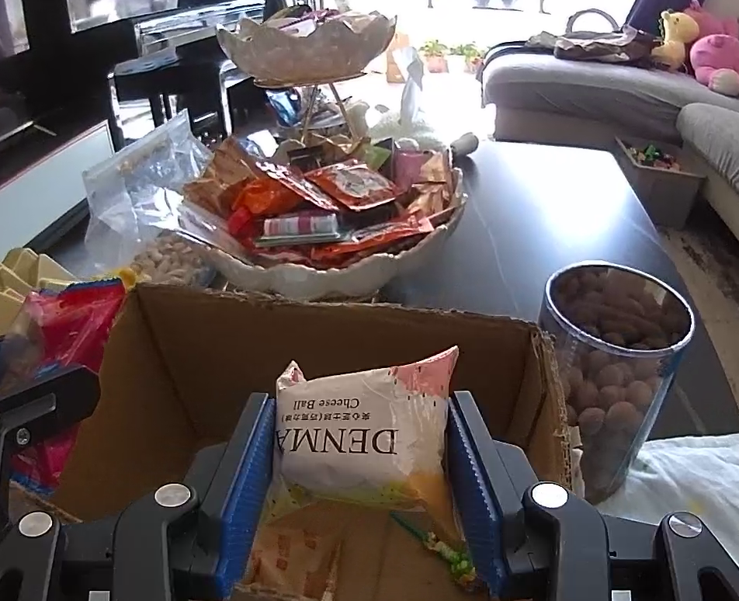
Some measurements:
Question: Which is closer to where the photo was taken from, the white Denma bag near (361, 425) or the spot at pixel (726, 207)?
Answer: The white Denma bag near (361, 425)

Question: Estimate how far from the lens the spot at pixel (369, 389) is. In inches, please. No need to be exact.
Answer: Around 5 in

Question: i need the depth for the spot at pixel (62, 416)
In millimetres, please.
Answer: Around 121 mm

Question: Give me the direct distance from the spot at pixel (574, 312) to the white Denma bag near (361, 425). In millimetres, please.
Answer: Around 230 mm

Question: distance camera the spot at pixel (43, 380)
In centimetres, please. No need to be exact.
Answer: Around 12 cm

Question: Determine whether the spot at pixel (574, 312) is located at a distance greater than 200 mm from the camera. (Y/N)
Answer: Y

